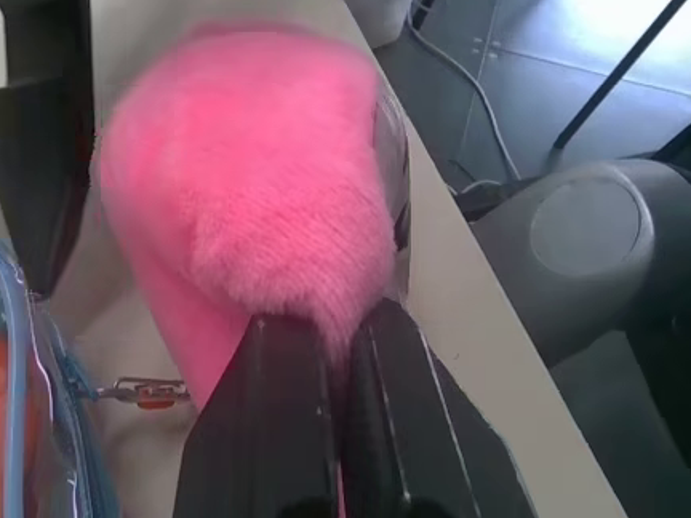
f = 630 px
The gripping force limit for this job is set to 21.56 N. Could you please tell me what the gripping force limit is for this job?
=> 21.56 N
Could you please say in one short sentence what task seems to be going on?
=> The gripper seems to be picking up or moving a soft, fuzzy pink item on a table.
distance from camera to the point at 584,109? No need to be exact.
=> 1.23 m
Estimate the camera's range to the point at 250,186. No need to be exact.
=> 0.09 m
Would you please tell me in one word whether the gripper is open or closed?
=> Closed
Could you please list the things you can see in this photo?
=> There is a fuzzy pink item, dark gripper jaws, a pale tabletop, a clear blue-edged pouch with a metal clasp, a grey rounded object, and a cable on the floor.
